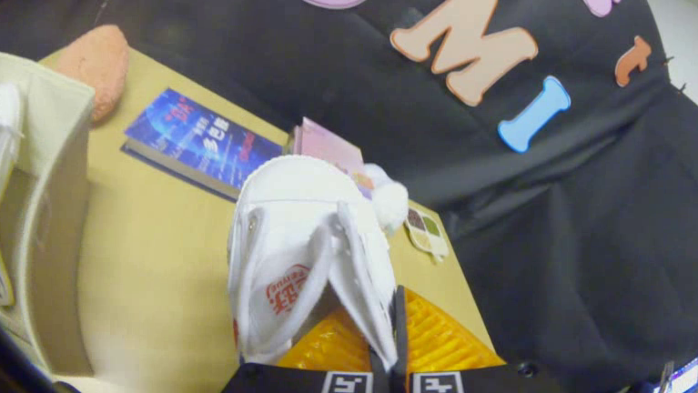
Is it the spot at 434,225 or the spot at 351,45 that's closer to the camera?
the spot at 351,45

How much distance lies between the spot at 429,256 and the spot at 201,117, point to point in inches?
24.7 inches

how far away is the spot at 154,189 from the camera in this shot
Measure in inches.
14.7 inches

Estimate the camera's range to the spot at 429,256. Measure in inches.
28.4 inches

